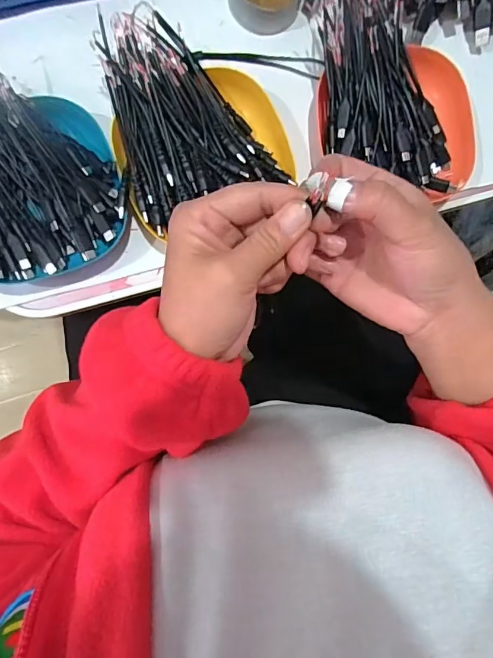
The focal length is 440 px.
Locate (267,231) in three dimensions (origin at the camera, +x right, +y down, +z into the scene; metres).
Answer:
(0.012, -0.052, 0.241)

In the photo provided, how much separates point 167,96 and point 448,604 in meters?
0.374

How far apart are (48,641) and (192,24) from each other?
45.4cm

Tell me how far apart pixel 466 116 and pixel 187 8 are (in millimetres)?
261

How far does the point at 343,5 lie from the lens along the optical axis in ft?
1.185

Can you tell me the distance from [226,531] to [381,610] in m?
0.079

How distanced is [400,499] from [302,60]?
0.379 m

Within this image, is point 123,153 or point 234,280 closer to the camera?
point 234,280

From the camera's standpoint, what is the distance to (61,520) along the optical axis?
0.272m

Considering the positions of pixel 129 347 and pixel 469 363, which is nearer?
pixel 129 347

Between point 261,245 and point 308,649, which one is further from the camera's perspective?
point 261,245

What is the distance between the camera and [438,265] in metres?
0.248

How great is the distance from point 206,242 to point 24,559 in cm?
20.7

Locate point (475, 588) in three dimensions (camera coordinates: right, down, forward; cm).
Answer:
(10.2, 11.5, 18.9)

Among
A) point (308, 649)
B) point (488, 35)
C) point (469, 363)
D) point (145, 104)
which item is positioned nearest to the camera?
point (308, 649)

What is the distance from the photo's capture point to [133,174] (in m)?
0.357

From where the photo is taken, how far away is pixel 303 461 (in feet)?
0.874

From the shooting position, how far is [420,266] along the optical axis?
24.6 cm

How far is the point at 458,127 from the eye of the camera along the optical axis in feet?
1.289

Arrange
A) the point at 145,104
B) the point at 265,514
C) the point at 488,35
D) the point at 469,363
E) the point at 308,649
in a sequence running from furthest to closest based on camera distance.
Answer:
the point at 488,35, the point at 145,104, the point at 469,363, the point at 265,514, the point at 308,649

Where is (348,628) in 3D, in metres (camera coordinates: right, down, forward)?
(0.043, 0.126, 0.180)

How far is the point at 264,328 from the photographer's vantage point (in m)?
0.461

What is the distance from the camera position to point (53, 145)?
36.3cm
